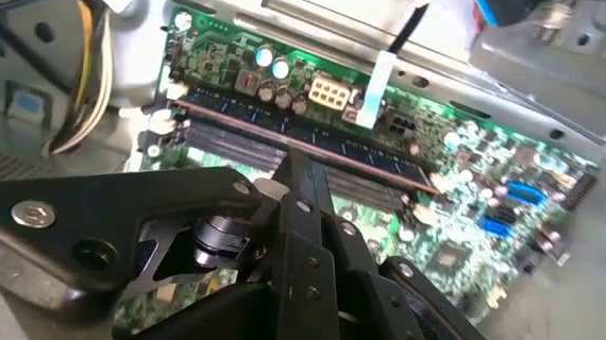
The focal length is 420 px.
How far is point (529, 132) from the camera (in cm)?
23.2
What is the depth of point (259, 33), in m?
0.211
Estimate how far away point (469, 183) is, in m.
0.238
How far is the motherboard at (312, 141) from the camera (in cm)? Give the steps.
Actual size: about 24.5 cm
Edges: (162, 74), (567, 255)
Size in pixels = sqrt((567 - 162)^2 + (255 - 74)^2) = 444 px
Depth = focal length * actual size / size in pixels = 420 * 24.5 / 444 = 23.2 cm
